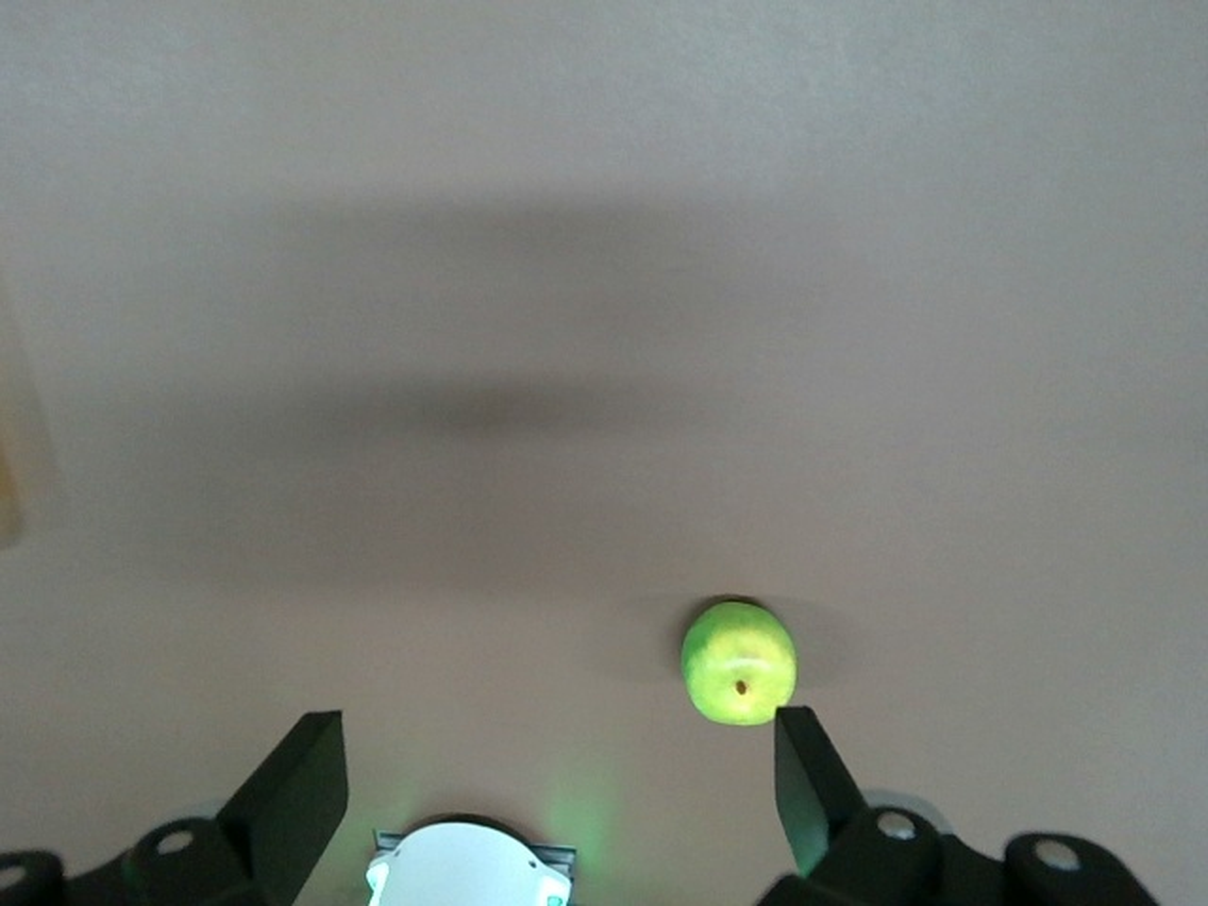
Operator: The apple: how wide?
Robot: about 3.0 inches
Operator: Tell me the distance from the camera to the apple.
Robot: about 19.0 inches
